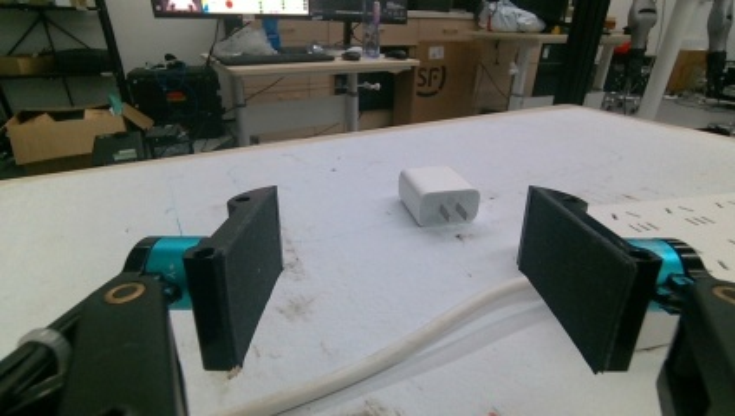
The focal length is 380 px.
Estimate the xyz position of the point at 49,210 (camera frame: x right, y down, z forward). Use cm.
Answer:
(-24.6, 0.2, 28.8)

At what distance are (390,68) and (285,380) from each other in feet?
4.967

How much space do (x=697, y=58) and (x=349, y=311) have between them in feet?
10.496

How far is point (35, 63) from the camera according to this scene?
2.198 m

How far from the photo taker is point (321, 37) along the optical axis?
7.516ft

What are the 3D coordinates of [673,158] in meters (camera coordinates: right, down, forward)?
(0.349, -0.057, 0.426)

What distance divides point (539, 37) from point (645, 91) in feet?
1.958

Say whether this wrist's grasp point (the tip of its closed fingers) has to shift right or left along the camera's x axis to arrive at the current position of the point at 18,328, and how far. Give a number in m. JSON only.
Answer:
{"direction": "left", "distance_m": 0.179}

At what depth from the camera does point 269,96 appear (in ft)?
6.819

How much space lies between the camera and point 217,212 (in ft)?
0.946

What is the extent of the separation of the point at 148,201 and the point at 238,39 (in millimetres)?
1443

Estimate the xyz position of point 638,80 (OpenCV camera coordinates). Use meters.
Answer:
(1.467, -0.692, 2.022)

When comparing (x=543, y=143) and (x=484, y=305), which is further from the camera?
(x=543, y=143)

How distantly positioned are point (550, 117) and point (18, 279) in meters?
0.640

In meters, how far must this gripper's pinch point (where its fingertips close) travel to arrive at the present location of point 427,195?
0.154

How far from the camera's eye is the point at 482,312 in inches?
7.76

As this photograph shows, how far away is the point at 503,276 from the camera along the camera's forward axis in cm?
22.6

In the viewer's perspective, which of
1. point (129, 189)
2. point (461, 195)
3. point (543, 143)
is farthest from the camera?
point (543, 143)

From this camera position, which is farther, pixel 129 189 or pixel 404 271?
pixel 129 189

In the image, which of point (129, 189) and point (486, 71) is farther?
point (486, 71)

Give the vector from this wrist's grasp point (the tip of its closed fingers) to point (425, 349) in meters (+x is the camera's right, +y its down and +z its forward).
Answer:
(0.017, 0.063, 0.063)

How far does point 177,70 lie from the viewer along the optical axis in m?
2.306

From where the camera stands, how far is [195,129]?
2.440 m

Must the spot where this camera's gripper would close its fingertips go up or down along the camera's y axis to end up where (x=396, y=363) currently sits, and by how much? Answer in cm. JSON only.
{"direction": "down", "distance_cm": 6.7}

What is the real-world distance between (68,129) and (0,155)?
507 mm

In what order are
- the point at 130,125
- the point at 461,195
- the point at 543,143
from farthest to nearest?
the point at 130,125, the point at 543,143, the point at 461,195

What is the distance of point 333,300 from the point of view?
0.203 meters
